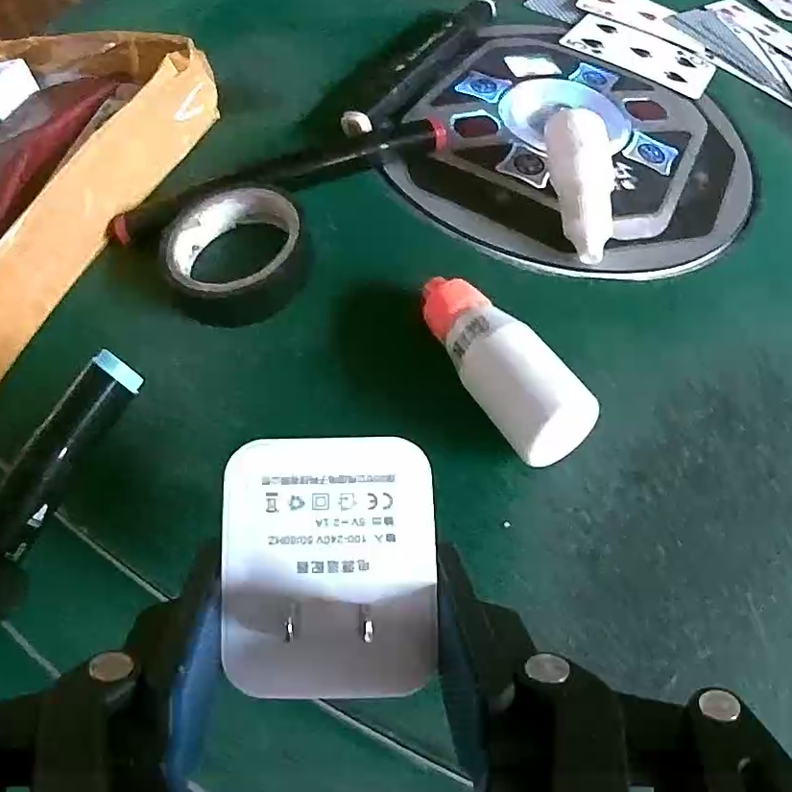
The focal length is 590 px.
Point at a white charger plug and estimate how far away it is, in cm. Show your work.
Position in the image: (326, 549)
Endpoints: (220, 568), (437, 568)
Apparent size = 437 − 220 = 217 px
Real size ≈ 4.1 cm
Distance = focal length × real size / apparent size = 590 × 4.1 / 217 = 11.1 cm
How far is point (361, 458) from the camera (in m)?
0.114
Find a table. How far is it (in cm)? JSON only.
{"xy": [768, 520], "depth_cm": 15.4}
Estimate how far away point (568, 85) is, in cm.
25.7
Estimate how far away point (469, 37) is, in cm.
28.1
